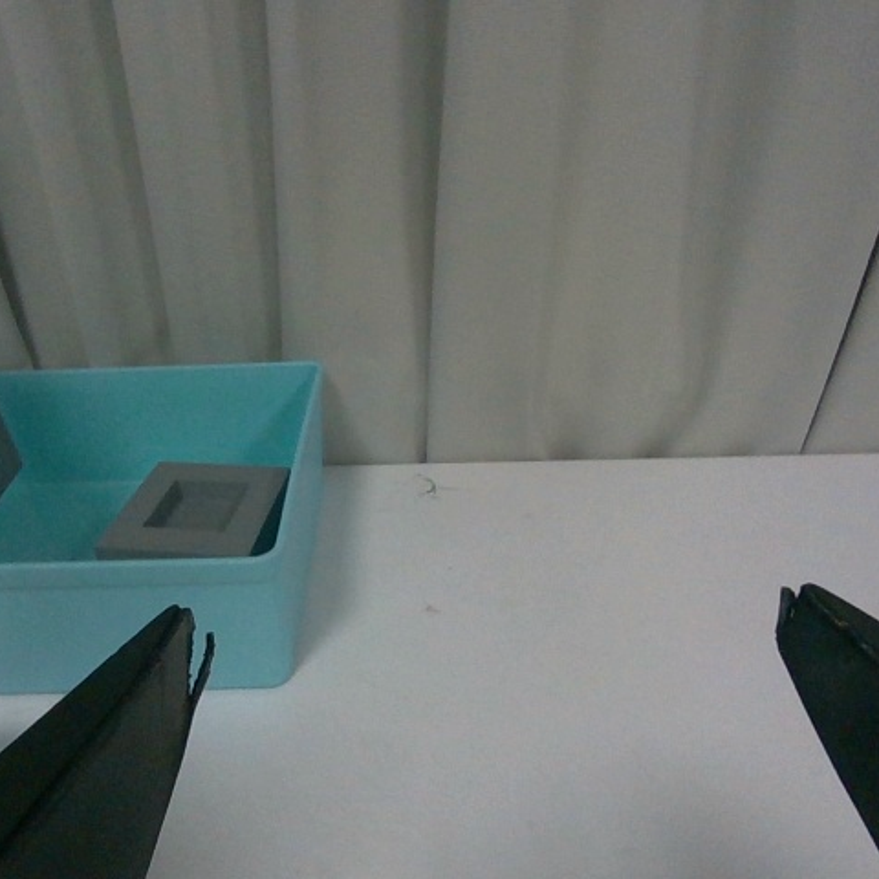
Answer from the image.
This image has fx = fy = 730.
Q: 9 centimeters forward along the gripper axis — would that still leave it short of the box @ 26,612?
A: Yes
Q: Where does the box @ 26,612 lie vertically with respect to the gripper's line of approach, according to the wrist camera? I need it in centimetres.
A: Down 19.3 centimeters
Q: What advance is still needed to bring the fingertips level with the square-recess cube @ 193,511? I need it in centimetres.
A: About 29.1 centimeters
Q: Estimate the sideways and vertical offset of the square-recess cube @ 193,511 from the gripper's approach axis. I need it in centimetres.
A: Left 13.6 centimeters, down 18.8 centimeters
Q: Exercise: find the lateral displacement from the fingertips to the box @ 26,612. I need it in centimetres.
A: Left 20.3 centimeters
